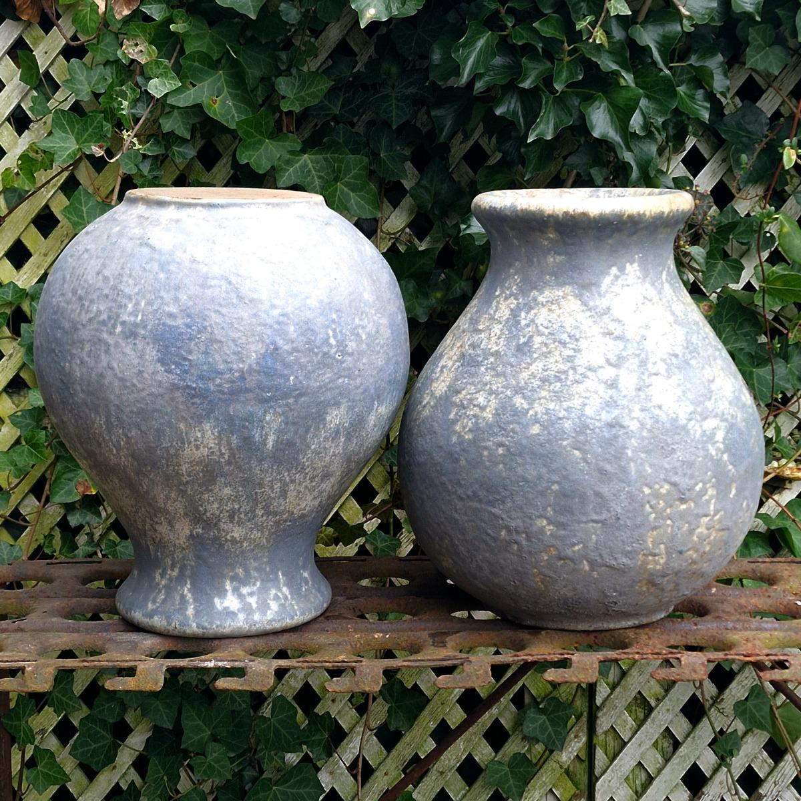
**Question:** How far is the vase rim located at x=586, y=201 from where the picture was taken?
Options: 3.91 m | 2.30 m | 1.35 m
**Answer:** 1.35 m

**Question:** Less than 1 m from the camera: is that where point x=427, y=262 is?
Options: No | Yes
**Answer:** No

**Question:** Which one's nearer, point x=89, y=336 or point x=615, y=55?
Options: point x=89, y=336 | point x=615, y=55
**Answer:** point x=89, y=336

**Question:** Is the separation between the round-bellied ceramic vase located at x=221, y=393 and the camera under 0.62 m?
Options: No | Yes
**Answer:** No

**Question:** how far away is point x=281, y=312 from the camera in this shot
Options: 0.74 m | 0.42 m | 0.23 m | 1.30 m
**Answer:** 1.30 m

